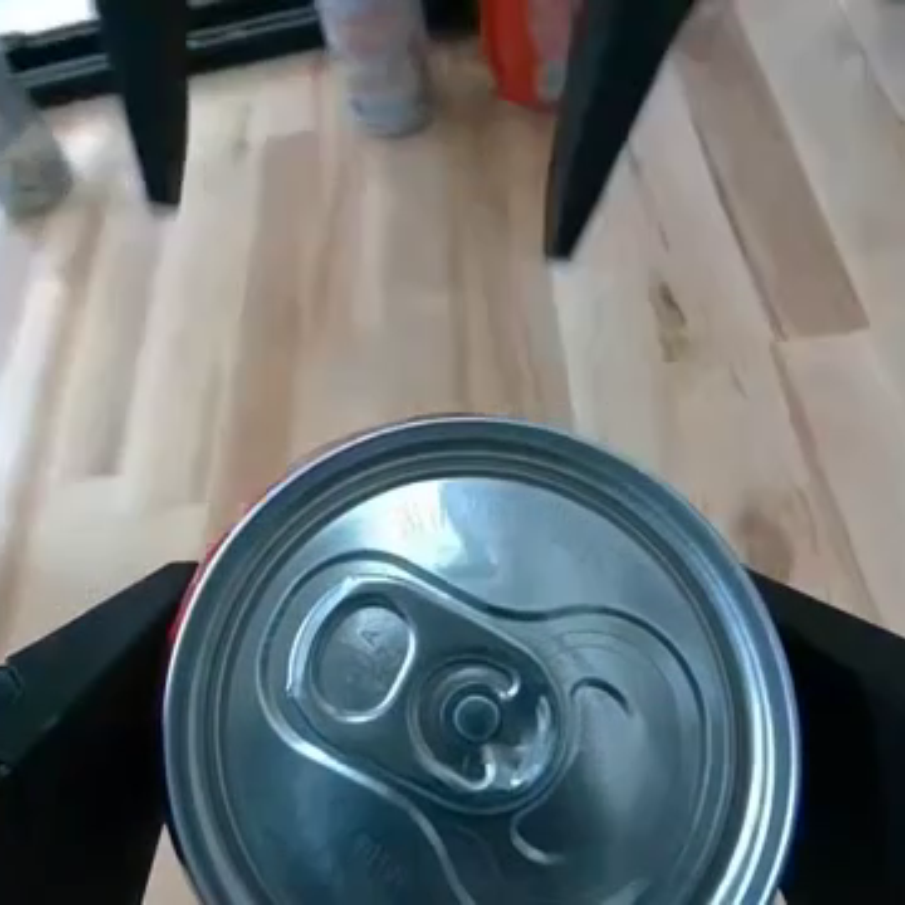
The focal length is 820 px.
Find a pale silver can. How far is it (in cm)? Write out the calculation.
Position in the image: (385, 64)
Opposite edges: (339, 69), (427, 63)
Apparent size = sqrt((427 - 339)^2 + (69 - 63)^2) = 88 px
Physical size ≈ 5.1 cm
Distance from the camera = focal length * physical size / apparent size = 820 * 5.1 / 88 = 47.5 cm
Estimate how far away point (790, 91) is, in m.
0.443
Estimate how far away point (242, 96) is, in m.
0.557
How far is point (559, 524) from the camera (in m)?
0.082
